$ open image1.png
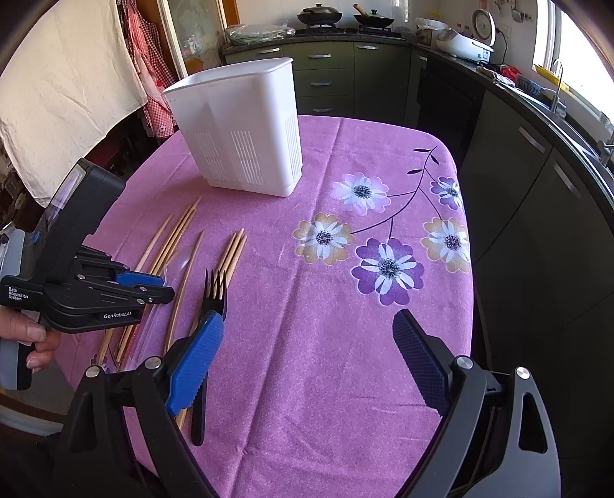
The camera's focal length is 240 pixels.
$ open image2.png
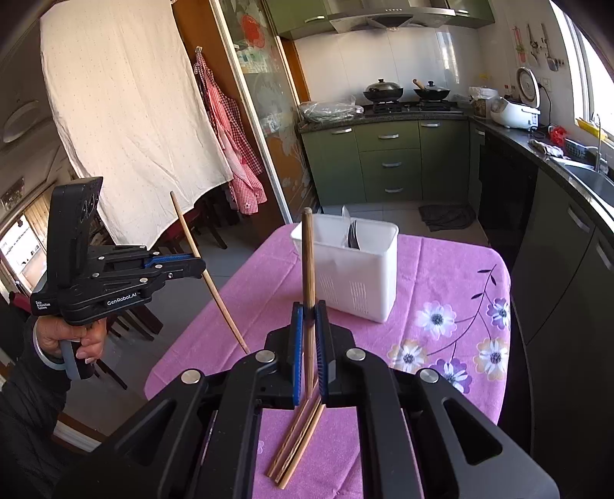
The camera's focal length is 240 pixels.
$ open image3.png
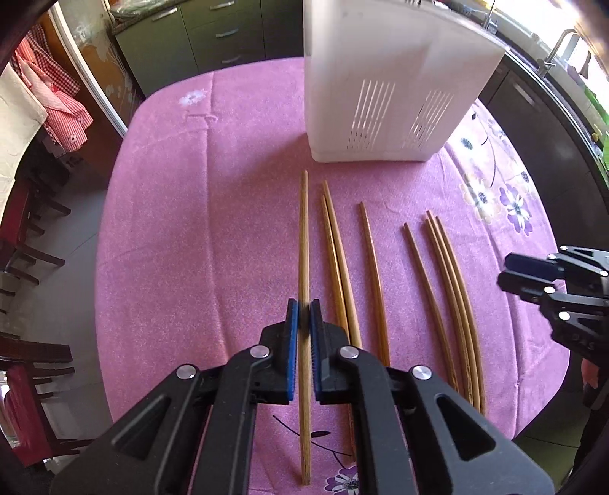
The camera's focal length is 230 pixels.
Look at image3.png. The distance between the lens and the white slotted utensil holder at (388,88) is 4.8 inches.
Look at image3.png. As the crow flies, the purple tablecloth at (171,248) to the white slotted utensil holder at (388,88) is 8.3 inches.
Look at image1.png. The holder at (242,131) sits 8.2 inches from the camera.
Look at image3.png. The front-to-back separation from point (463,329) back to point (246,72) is 4.2 inches.
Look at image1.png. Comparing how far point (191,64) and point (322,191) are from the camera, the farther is point (191,64).
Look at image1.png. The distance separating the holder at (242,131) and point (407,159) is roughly 9.4 inches.
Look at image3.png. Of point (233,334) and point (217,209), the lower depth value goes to point (233,334).
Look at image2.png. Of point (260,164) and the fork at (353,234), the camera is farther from point (260,164).
